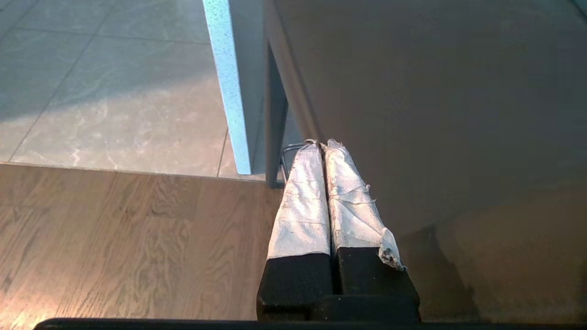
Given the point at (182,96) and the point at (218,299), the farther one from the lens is the point at (182,96).
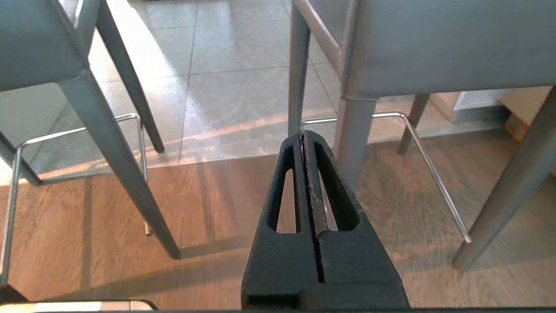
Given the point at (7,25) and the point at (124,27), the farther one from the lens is the point at (124,27).
